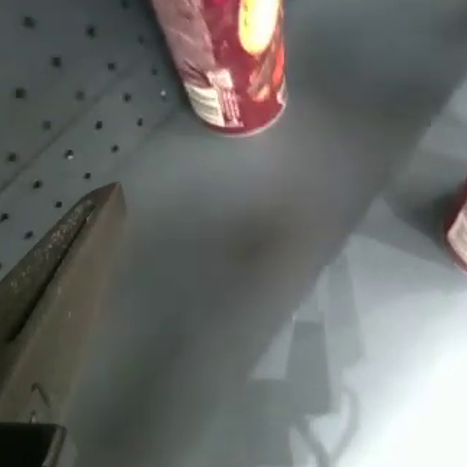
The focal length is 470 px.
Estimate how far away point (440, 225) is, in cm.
28.0
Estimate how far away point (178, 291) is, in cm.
27.5
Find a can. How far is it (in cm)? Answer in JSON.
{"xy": [216, 2], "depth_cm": 21.5}
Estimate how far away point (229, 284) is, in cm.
27.5
